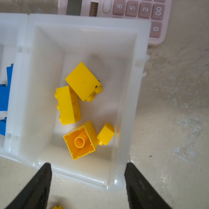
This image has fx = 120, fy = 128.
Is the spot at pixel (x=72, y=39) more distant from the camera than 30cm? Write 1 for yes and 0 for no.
0
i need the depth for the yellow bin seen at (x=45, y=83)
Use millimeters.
152mm
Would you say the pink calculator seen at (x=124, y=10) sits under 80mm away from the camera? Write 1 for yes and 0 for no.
0
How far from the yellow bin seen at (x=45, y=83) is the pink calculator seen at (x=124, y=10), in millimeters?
137mm
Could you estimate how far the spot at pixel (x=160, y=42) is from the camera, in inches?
7in
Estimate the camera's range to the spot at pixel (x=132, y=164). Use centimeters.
9cm
